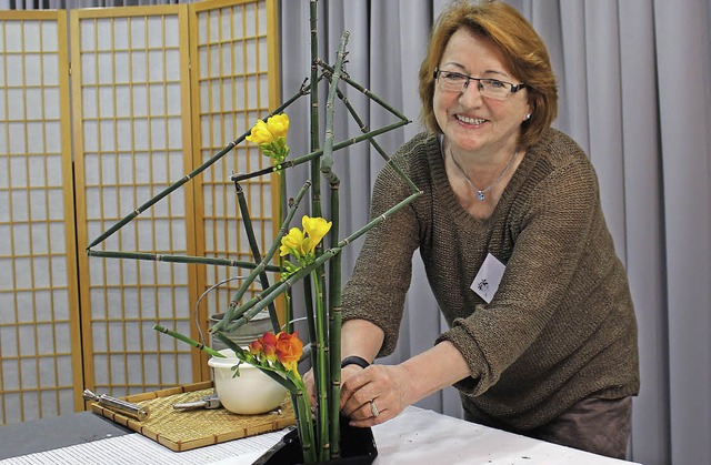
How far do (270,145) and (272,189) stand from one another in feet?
7.83

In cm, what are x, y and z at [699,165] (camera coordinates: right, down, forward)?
(89, -17, 218)

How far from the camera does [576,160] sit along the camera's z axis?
1.53 m

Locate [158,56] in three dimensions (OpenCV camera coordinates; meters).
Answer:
(-0.87, -0.78, 3.72)

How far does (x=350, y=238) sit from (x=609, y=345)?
2.46 ft

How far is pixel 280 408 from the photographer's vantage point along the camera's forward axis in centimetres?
167

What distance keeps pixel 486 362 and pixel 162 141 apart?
2729 mm

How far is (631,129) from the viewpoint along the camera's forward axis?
7.63ft

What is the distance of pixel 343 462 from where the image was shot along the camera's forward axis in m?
1.19

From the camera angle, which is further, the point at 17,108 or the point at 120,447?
the point at 17,108

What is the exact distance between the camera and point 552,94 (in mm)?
1590

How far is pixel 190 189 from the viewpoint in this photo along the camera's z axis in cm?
373

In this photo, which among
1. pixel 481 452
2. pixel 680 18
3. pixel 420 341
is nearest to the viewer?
pixel 481 452

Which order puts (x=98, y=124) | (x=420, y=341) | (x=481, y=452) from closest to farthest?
(x=481, y=452)
(x=420, y=341)
(x=98, y=124)

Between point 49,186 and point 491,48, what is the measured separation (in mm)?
2795

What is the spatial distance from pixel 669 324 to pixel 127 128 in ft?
8.34

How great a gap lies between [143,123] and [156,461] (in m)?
2.62

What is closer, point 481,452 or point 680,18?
point 481,452

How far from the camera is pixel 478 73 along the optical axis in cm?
153

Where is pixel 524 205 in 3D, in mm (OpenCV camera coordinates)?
(301, -47, 1501)

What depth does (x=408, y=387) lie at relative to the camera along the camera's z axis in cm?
133

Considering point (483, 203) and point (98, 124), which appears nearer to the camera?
point (483, 203)

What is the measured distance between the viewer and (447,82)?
156 cm
